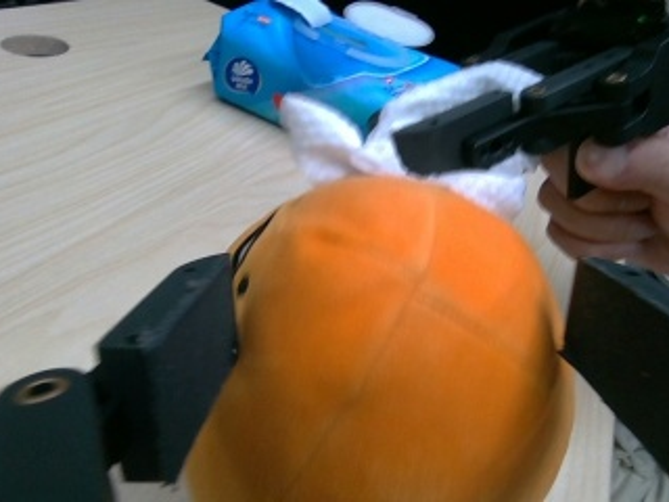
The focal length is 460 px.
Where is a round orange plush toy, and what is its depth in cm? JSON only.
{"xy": [396, 398], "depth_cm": 8.1}
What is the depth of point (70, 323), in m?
0.207
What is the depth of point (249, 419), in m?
0.089
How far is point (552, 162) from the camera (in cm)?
18.8
